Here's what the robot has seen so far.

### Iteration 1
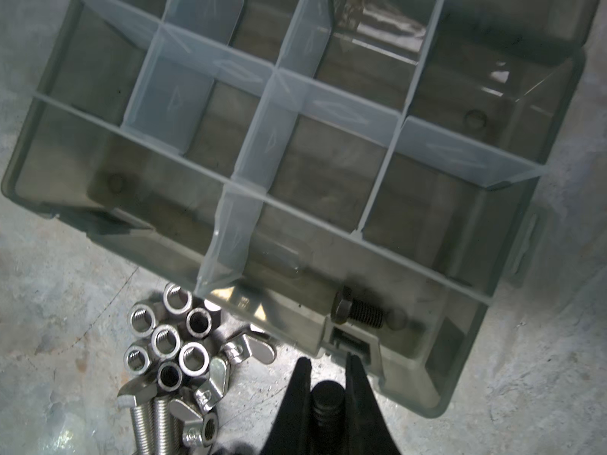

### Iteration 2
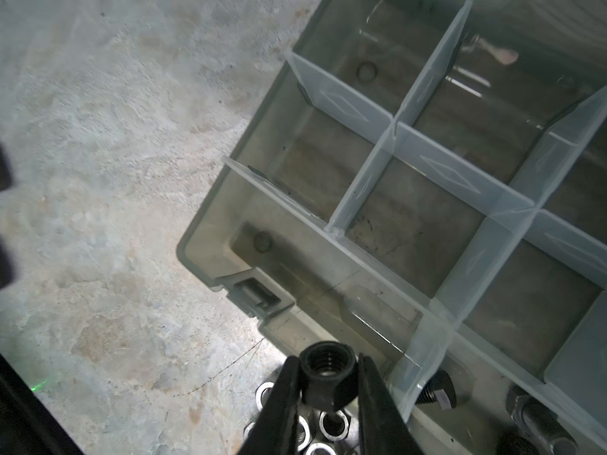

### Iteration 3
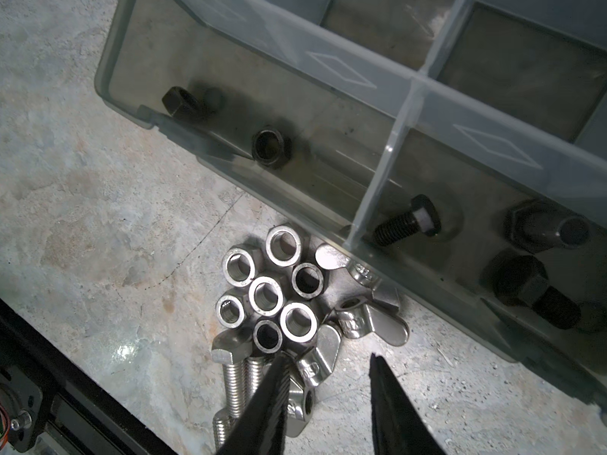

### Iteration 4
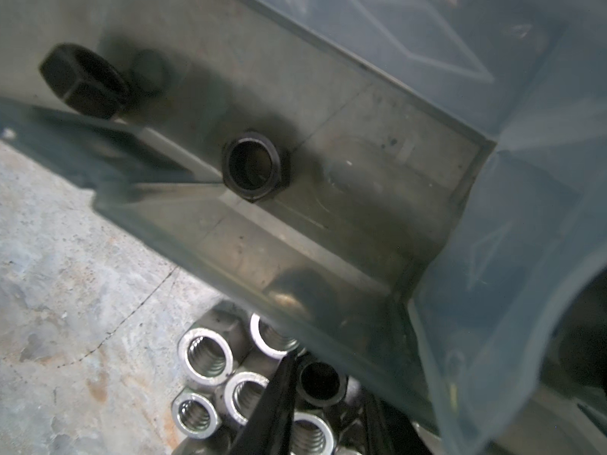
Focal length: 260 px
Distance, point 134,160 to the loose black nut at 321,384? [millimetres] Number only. 93
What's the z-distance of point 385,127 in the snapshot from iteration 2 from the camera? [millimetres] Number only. 137
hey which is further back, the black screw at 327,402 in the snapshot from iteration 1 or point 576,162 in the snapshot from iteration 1 point 576,162 in the snapshot from iteration 1
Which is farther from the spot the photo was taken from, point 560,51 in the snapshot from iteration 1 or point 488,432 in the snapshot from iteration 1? point 488,432 in the snapshot from iteration 1
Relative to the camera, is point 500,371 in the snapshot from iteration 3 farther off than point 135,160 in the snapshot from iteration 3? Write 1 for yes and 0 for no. 0
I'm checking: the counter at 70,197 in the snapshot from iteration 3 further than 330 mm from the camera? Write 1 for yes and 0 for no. 0
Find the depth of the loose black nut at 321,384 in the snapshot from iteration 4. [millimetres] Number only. 99
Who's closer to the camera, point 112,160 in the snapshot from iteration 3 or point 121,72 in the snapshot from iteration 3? point 121,72 in the snapshot from iteration 3
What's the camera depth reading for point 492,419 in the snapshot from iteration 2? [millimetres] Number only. 149
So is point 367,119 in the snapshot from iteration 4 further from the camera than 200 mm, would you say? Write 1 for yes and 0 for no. 0
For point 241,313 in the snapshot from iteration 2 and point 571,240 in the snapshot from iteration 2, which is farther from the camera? point 241,313 in the snapshot from iteration 2
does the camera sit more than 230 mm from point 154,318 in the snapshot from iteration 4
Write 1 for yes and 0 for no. 0
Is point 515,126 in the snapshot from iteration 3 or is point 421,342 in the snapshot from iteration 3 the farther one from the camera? point 421,342 in the snapshot from iteration 3
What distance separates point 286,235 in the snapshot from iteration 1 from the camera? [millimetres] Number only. 193
